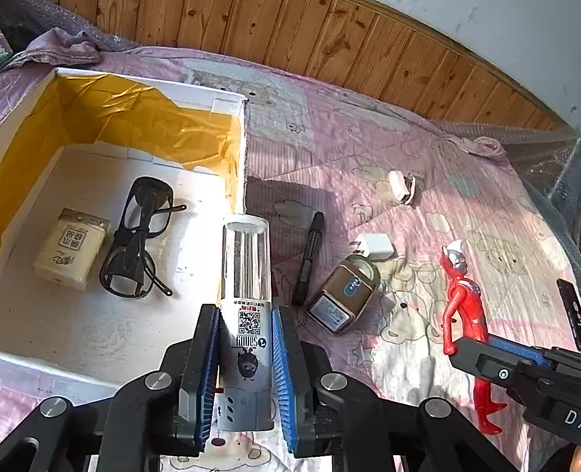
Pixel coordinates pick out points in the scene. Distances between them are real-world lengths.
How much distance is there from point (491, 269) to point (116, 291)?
1.856ft

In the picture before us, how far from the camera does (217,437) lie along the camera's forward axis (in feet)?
0.81

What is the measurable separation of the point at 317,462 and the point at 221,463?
0.290 ft

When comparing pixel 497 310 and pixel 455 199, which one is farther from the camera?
pixel 455 199

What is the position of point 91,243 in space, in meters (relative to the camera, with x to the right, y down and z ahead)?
(-0.187, 0.008, 0.286)

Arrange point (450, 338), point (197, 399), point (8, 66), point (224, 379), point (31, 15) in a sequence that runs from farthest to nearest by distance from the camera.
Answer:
1. point (31, 15)
2. point (8, 66)
3. point (450, 338)
4. point (224, 379)
5. point (197, 399)

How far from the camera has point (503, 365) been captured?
0.15 meters

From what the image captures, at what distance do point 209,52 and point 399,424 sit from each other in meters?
0.71

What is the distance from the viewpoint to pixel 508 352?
0.15 meters

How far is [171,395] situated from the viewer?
2.89 inches

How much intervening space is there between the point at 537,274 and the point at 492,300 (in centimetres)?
22.5

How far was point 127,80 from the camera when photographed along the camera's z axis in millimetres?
312

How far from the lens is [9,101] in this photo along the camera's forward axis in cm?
38.4

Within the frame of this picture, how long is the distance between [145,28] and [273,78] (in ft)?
0.94

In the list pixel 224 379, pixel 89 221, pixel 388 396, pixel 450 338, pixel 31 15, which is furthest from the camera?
pixel 31 15

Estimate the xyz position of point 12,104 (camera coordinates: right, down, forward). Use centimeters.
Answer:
(-43.6, -21.1, 38.6)

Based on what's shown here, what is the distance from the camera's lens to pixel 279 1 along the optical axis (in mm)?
553

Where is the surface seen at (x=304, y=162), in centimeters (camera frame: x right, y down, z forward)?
(2.3, -11.2, 51.8)

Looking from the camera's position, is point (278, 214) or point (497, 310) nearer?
point (278, 214)

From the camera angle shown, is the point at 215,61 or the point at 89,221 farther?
the point at 215,61

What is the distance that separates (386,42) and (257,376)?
2.372 feet

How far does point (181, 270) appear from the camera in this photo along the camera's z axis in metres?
0.33

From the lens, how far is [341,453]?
5.9 centimetres
